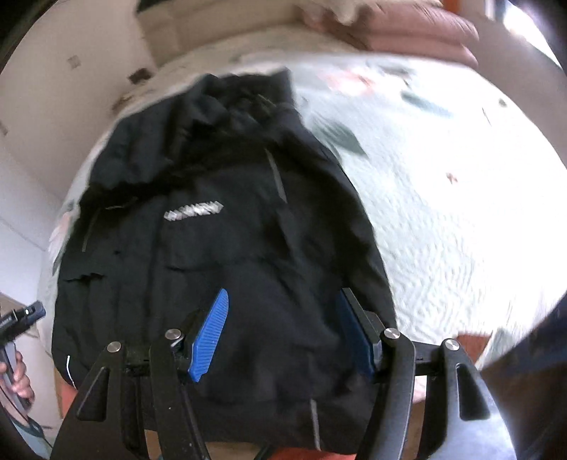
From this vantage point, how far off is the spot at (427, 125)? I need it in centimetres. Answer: about 29.1 cm
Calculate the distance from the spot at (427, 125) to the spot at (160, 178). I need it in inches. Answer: about 17.4 in
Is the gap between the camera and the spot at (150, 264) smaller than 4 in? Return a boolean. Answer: false
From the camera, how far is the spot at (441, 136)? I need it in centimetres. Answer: about 27.4 cm
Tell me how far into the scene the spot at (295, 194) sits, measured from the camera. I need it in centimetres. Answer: about 23.5 cm
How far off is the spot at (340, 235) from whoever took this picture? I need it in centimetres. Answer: about 20.2 cm
